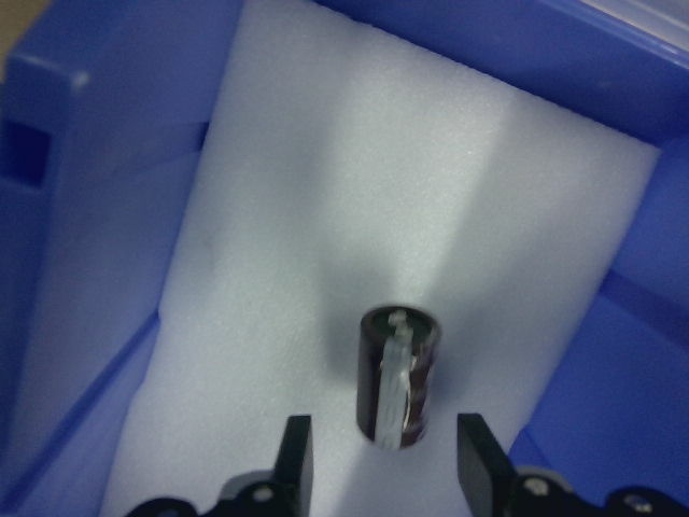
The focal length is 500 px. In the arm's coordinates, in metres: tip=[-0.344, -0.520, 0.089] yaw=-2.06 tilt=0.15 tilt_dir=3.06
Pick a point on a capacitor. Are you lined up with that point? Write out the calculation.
Capacitor: at (398, 344)
Where the gripper would land: (369, 375)
Error right in the picture ≈ 0.011 m
Error up in the picture ≈ 0.015 m
Picture right, in the arm's axes = (cos(yaw), sin(yaw)) = (cos(-2.06), sin(-2.06)) = (-0.470, -0.883)
Picture up, in the arm's axes = (-sin(yaw), cos(yaw)) = (0.883, -0.470)
Move = error right · picture right + error up · picture up = 0.011 · (-0.470, -0.883) + 0.015 · (0.883, -0.470) = (0.008, -0.017) m
New position = tip + move = (-0.344, -0.520) + (0.008, -0.017) = (-0.336, -0.537) m
Length of the move = √(0.008² + (-0.017)²) = 0.019 m
Lined up (within 0.02 m)? 0.019 < 0.02, so yes
